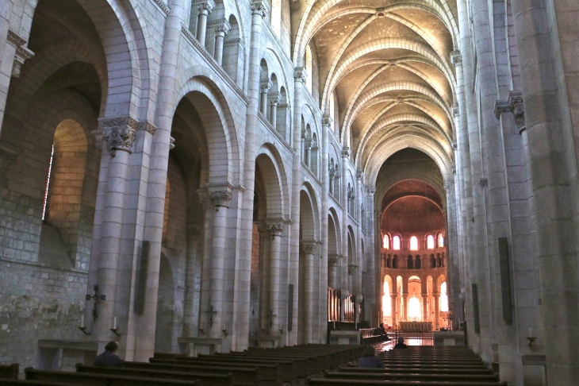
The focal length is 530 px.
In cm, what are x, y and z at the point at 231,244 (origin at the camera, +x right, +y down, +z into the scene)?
(-191, 170, 1767)

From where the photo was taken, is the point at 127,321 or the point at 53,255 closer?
the point at 127,321

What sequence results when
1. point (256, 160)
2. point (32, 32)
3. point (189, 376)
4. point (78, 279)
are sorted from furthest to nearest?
point (256, 160), point (78, 279), point (32, 32), point (189, 376)

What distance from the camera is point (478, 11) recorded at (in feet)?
46.2

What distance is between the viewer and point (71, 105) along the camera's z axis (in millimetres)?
18688

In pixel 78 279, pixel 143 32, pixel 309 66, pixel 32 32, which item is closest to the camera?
pixel 143 32

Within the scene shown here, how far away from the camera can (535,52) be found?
761cm

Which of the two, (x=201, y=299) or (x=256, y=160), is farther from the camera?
(x=256, y=160)

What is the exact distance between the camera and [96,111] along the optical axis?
20.0m

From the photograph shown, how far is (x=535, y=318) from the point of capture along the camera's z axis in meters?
10.5

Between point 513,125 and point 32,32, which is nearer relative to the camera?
point 513,125

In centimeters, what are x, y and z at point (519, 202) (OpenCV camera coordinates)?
(476, 20, 1097)

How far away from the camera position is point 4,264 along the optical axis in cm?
1515

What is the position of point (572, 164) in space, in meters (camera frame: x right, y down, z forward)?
(3.60, -0.36, 6.77)

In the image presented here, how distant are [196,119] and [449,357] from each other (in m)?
11.8

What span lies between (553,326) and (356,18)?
25701mm

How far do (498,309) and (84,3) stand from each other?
11.7 metres

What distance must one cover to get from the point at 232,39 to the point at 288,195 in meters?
7.94

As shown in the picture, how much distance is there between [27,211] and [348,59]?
22056 mm

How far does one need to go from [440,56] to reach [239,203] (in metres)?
18.4

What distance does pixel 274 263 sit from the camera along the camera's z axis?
22250 mm

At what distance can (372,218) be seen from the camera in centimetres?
4925

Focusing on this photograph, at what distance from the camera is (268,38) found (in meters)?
21.8
